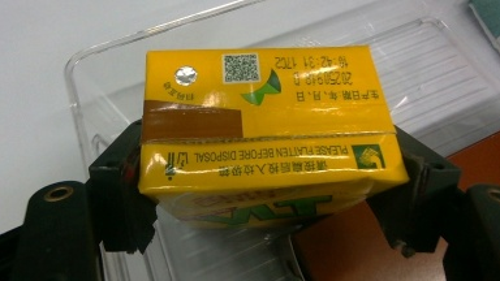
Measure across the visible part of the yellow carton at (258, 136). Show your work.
Physical size ~ 6.4 cm
Edges: (142, 139), (395, 134)
Size in pixels = sqrt((395 - 142)**2 + (139 - 134)**2) = 253 px
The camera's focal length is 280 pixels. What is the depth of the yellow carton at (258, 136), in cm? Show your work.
Distance = focal length * physical size / size in pixels = 280 * 6.4 / 253 = 7.1 cm
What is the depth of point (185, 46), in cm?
22.7
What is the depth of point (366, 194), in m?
0.081
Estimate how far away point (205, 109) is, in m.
0.074
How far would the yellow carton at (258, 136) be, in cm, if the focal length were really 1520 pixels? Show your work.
Distance = focal length * physical size / size in pixels = 1520 * 6.4 / 253 = 38.5 cm
